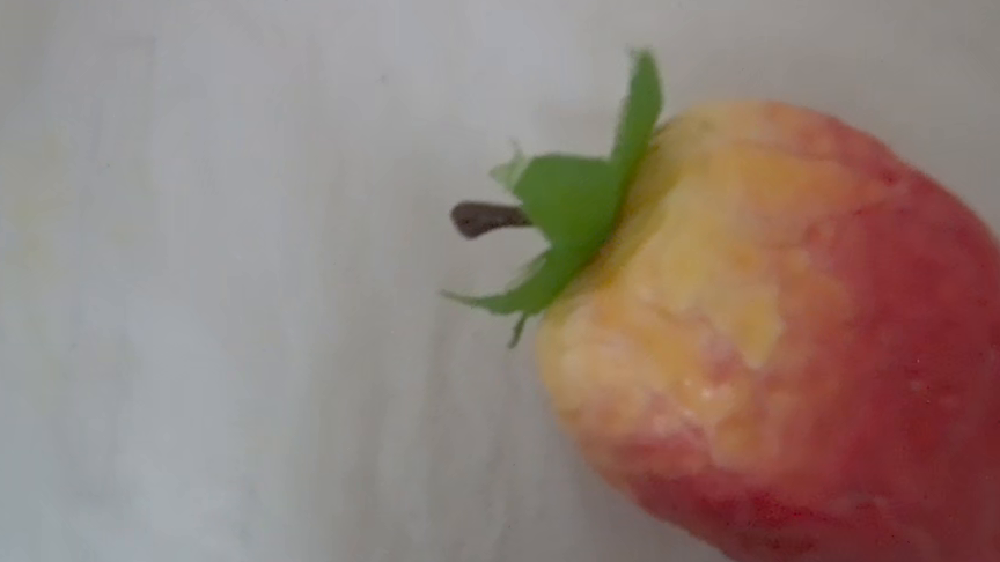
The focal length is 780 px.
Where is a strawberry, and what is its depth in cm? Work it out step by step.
Pixel: (830, 374)
Edges: (626, 493), (974, 213)
Apparent size = √((974 - 626)² + (493 - 213)²) = 447 px
True size ≈ 5.2 cm
Depth = focal length × true size / apparent size = 780 × 5.2 / 447 = 9.1 cm
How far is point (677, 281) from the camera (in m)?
0.093
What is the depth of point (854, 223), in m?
0.090
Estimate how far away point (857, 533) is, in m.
0.089
